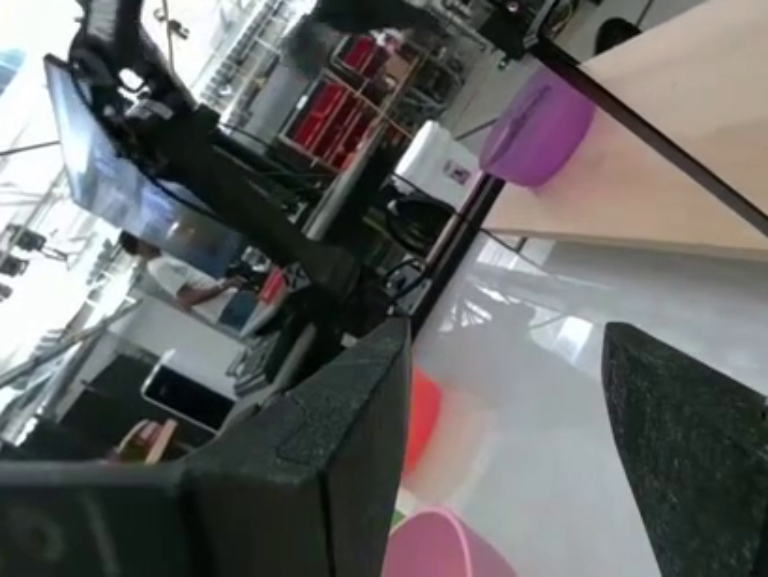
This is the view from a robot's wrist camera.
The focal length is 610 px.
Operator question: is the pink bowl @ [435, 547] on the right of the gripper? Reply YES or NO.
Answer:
NO
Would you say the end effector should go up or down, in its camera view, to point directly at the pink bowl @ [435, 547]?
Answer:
Down, in the camera frame.
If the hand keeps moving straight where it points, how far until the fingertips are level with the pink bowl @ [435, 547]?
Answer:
17.0cm along the approach axis.
